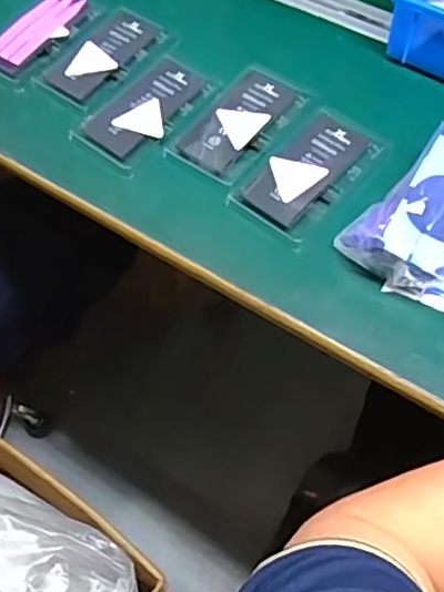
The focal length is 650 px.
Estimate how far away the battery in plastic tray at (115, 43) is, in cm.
60.6
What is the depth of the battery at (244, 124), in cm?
55.5
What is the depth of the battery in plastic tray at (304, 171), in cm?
52.3
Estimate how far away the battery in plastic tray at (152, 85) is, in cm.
58.1
